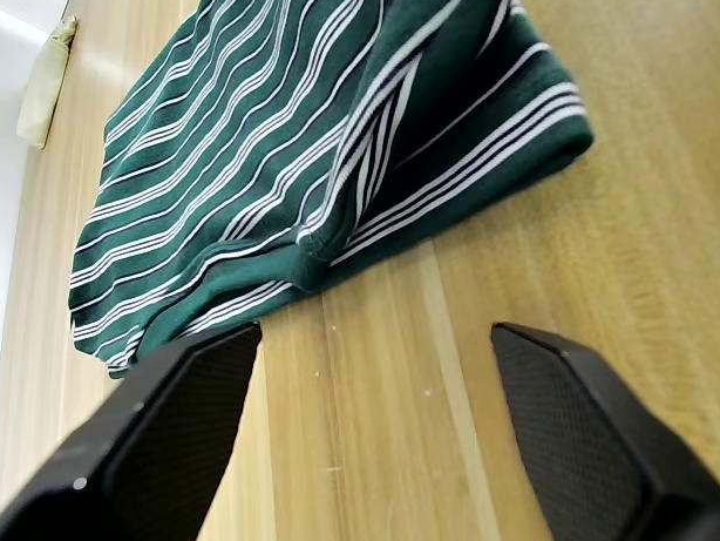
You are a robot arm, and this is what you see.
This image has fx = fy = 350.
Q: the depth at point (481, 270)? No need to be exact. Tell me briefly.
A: It's roughly 5 in from the lens.
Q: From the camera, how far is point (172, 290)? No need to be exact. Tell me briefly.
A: That's 9 in.
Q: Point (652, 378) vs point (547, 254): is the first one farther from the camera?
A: no
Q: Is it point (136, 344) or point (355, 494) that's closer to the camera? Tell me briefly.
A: Point (355, 494) sits closer.
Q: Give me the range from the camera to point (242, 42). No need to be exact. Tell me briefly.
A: Roughly 9 in.
